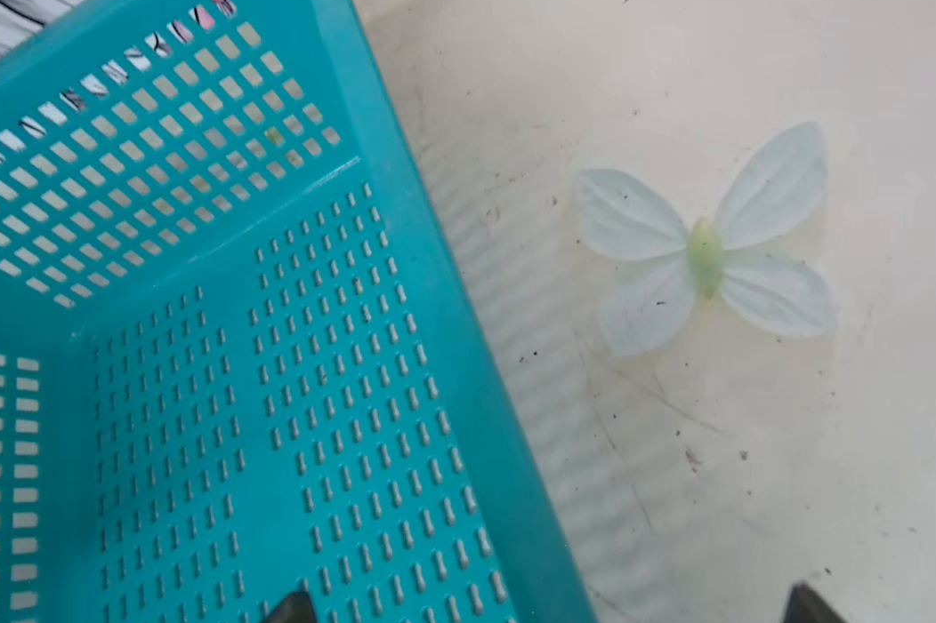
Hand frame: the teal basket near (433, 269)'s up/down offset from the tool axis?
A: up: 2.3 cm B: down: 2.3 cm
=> A
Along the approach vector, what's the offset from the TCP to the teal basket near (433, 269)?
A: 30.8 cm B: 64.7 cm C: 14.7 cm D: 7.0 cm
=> D
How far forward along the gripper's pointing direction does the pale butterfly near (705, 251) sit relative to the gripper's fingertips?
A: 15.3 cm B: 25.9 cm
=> A
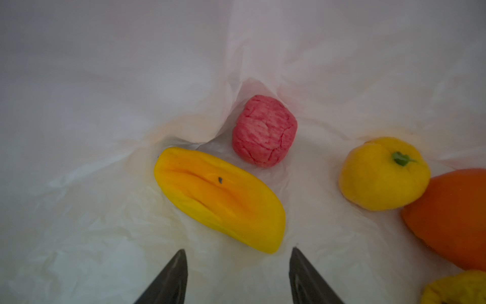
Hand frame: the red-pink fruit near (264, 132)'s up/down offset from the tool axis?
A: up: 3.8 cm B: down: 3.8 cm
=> A
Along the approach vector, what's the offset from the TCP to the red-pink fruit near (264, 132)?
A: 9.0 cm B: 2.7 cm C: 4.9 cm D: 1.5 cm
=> A
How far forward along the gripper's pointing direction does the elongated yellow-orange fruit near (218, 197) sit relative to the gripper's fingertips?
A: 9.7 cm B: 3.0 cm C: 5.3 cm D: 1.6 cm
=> C
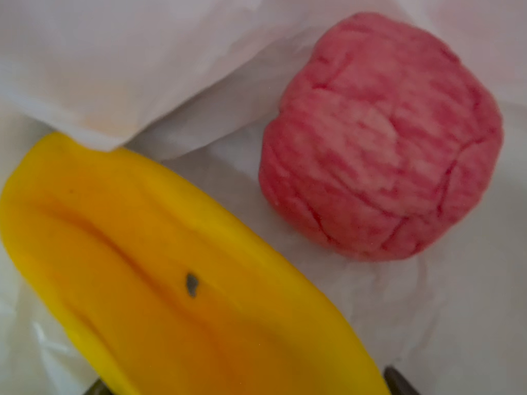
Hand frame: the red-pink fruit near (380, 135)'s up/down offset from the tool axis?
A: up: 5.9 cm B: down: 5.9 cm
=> A
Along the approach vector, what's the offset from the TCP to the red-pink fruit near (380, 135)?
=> 2.4 cm
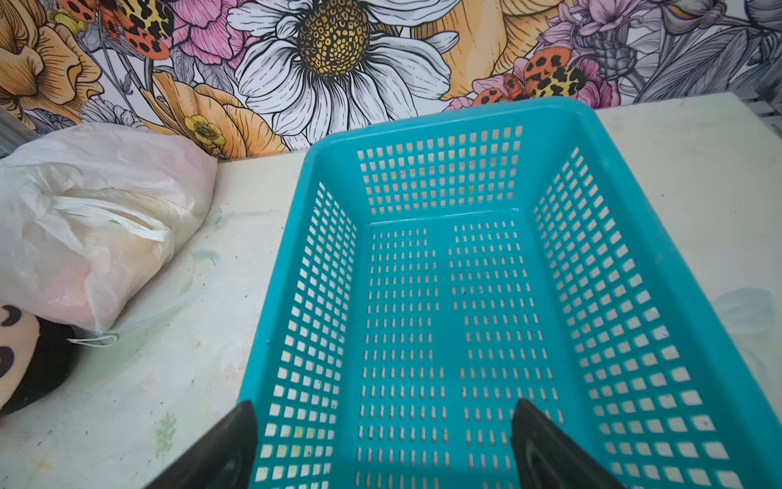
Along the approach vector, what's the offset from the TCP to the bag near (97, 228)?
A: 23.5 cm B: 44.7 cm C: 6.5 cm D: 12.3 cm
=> A
